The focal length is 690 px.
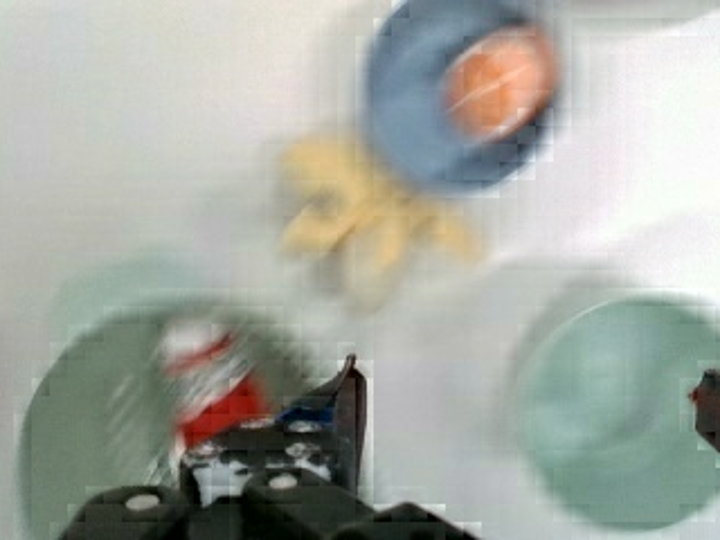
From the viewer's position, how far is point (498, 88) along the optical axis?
404 millimetres

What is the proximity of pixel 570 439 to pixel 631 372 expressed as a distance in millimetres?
53

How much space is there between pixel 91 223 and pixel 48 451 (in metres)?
0.13

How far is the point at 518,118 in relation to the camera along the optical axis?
0.40 m

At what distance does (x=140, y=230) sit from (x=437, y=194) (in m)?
0.17

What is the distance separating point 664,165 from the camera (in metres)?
0.40

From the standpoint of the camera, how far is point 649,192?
0.40m

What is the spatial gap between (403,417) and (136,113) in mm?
234

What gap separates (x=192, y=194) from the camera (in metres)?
0.41

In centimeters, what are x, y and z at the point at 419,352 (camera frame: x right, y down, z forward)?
(3.5, 4.8, 40.5)

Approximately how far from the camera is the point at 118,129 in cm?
40.7

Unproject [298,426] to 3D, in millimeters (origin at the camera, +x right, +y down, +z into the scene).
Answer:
(-11, 28, 125)

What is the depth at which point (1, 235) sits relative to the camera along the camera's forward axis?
16.03 inches

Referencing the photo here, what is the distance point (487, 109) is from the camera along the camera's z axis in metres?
0.40

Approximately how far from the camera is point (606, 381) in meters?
0.40

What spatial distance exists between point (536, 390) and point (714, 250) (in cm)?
13.4

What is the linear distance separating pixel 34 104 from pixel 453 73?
9.55 inches

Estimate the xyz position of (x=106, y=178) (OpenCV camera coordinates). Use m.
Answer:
(-0.145, -0.052, 0.407)
